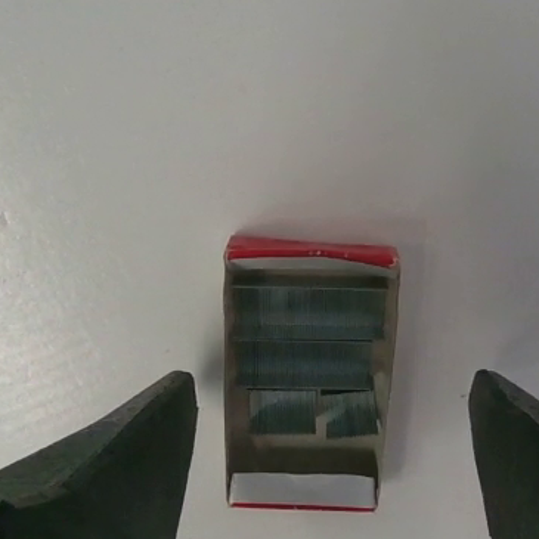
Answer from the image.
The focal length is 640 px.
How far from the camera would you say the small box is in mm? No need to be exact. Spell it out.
one hundred forty-one millimetres
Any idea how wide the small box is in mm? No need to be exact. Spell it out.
thirty-eight millimetres
